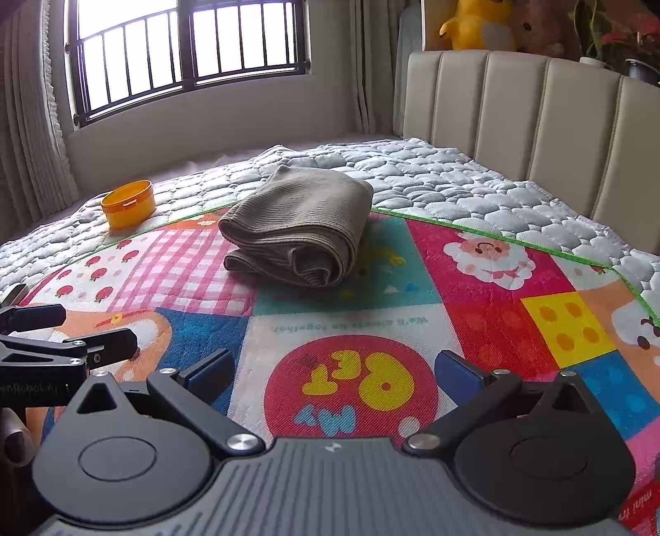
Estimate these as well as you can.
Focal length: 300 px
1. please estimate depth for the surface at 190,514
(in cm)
3.4 centimetres
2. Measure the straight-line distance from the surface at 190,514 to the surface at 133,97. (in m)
1.838 metres
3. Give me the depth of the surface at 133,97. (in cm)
116.5 centimetres
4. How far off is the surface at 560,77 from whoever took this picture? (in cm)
41.0 centimetres
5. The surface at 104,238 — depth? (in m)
0.481 metres
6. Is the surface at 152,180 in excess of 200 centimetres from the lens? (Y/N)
N
